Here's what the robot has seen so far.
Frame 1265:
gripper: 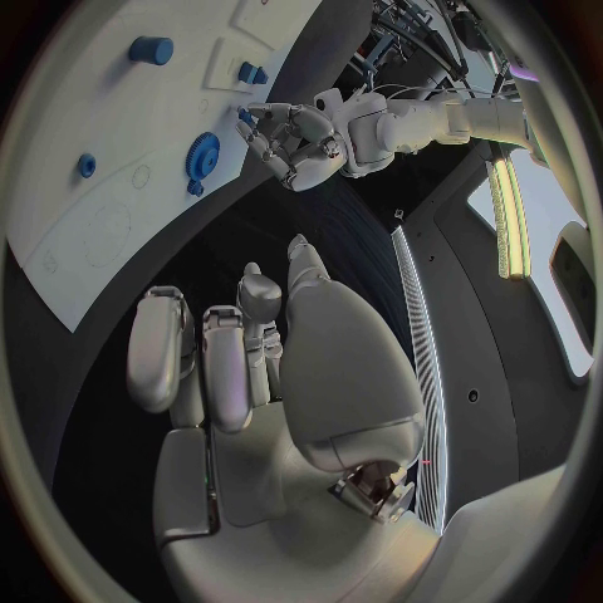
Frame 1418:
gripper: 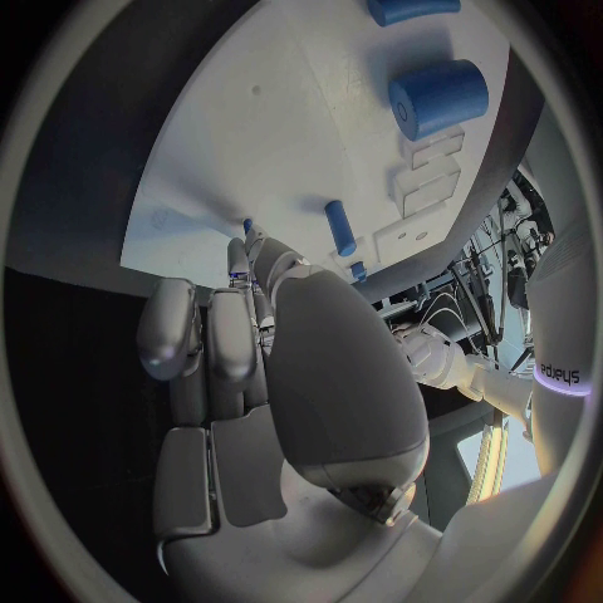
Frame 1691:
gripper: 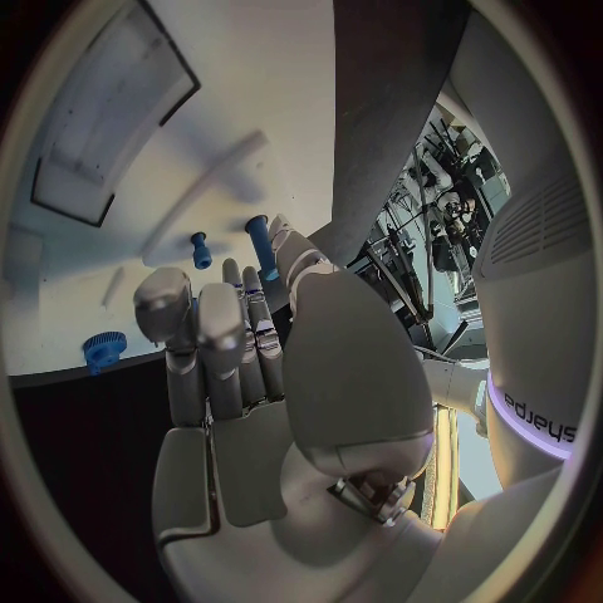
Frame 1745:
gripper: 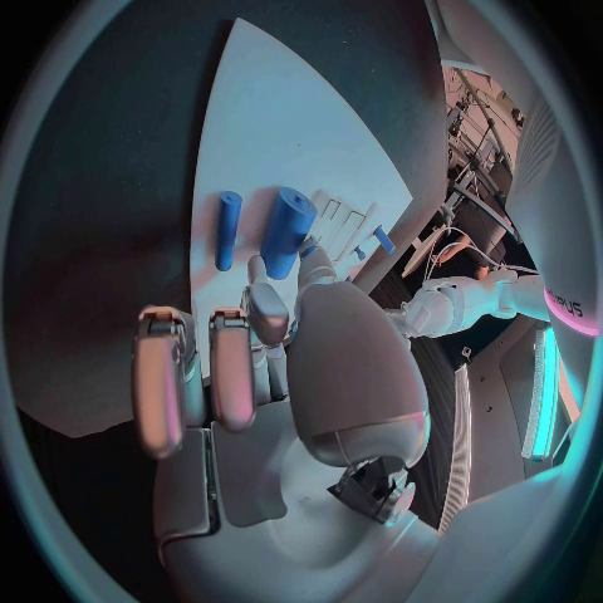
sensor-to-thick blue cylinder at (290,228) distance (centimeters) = 12
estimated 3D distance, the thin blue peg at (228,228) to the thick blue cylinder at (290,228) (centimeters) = 4
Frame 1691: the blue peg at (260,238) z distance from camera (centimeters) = 13
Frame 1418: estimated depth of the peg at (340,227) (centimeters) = 13
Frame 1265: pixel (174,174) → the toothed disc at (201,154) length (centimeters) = 4
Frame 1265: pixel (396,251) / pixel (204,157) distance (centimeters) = 315
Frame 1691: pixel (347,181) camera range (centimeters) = 17
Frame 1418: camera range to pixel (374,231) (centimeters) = 21
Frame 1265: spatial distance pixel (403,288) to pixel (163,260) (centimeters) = 267
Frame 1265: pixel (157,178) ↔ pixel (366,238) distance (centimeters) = 206
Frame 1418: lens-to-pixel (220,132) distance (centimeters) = 7
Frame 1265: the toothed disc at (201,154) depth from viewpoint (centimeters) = 18
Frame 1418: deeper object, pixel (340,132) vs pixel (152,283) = pixel (152,283)
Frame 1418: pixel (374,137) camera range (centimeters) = 9
